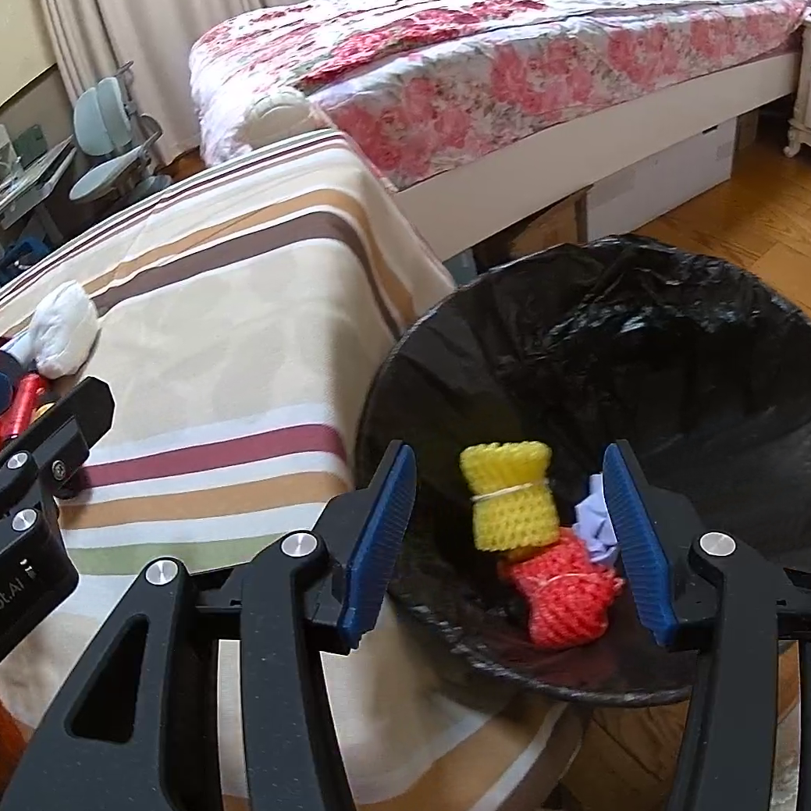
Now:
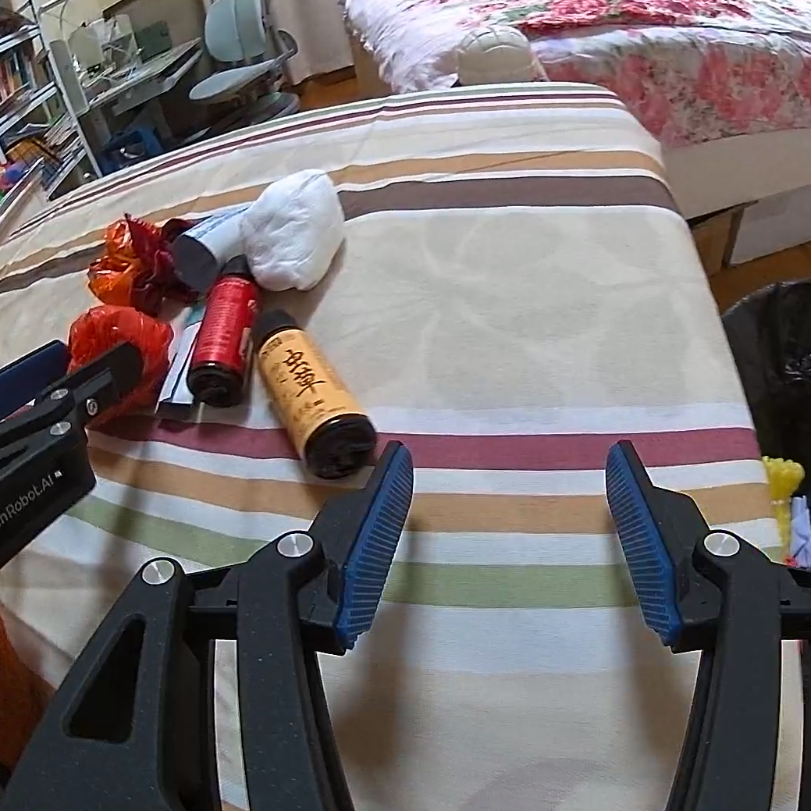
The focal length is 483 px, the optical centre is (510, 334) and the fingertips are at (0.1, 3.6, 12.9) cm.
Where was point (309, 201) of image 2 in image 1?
[61, 309]
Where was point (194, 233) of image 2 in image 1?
[6, 347]
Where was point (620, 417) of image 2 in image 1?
[219, 430]
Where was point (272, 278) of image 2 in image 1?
[47, 370]
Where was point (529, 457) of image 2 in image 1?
[158, 469]
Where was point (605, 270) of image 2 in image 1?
[245, 310]
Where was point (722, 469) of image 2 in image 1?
[281, 462]
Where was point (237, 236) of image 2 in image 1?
[30, 343]
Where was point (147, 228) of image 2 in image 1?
out of view
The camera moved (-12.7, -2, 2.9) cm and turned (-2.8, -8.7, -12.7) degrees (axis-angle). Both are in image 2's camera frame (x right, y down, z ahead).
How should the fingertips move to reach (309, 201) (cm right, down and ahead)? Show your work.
Match in image 1: (61, 309)
Lens distortion: too large to triangulate
Depth by eye ~ 18.3 cm
Right of the camera ~ -8.4 cm
Down from the camera ~ -5.5 cm
Offset = (right, down, depth) - fingertips = (-8.4, -5.5, 18.3) - (0.1, 3.6, 12.9) = (-8.5, -9.1, 5.4) cm
Would closing now pinch that exact spot? no
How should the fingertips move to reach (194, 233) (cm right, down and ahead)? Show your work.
Match in image 1: (6, 347)
Lens distortion: too large to triangulate
Depth by eye ~ 17.9 cm
Right of the camera ~ -14.2 cm
Down from the camera ~ -4.5 cm
Offset = (right, down, depth) - fingertips = (-14.2, -4.5, 17.9) - (0.1, 3.6, 12.9) = (-14.3, -8.1, 5.0) cm
Would closing now pinch that exact spot? no
